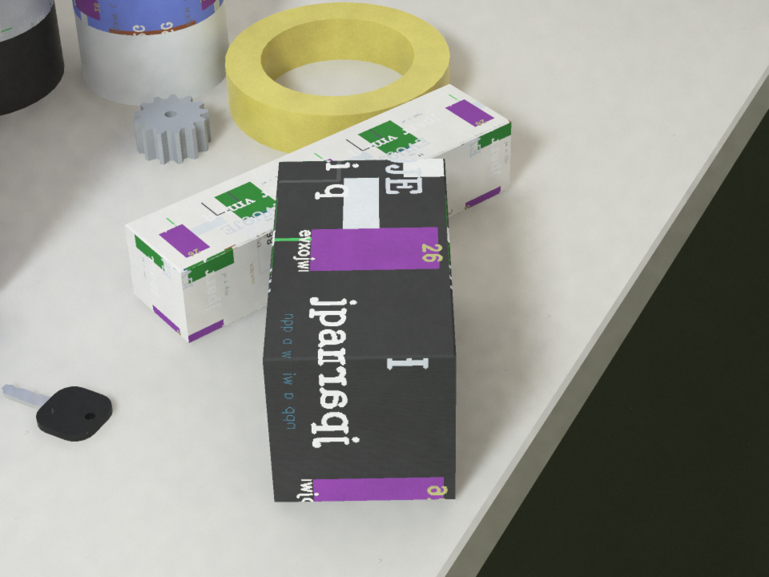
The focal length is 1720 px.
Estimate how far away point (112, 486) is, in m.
0.646
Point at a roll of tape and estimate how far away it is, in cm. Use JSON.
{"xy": [327, 41], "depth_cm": 88.6}
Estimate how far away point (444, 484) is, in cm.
63.1
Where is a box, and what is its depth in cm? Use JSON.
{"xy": [361, 332], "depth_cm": 60.5}
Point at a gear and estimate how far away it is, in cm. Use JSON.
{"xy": [172, 129], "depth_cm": 81.2}
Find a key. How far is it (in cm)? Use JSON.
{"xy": [66, 410], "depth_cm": 67.6}
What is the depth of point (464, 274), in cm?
74.6
